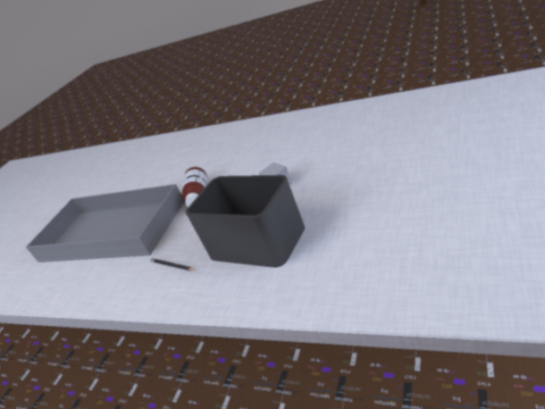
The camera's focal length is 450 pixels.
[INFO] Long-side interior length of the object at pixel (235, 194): 14.8 centimeters
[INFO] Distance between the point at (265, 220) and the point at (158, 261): 27.1 centimeters
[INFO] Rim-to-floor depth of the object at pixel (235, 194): 10.1 centimeters
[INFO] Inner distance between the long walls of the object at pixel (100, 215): 16.9 centimeters
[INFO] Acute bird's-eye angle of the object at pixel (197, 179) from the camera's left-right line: 85°
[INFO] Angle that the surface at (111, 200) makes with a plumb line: 0°
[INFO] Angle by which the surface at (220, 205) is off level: 90°
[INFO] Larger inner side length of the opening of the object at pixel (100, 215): 30.7 centimeters
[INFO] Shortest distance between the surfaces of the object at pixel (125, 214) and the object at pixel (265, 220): 14.0 centimeters
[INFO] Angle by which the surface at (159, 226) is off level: 90°
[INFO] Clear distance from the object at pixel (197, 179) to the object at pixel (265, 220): 10.5 centimeters
